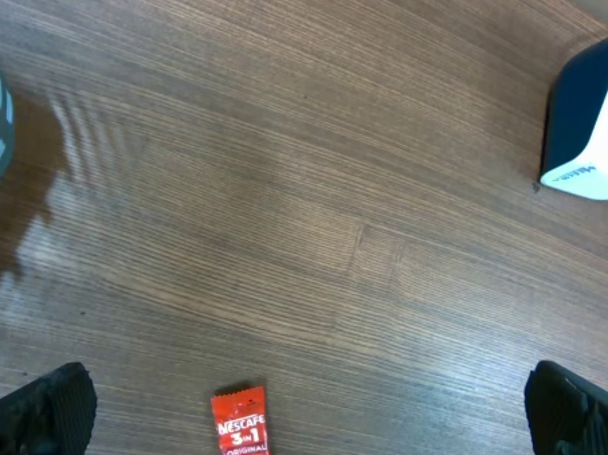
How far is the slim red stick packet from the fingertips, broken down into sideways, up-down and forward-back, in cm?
left by 4.9 centimeters / down by 15.6 centimeters / forward by 13.4 centimeters
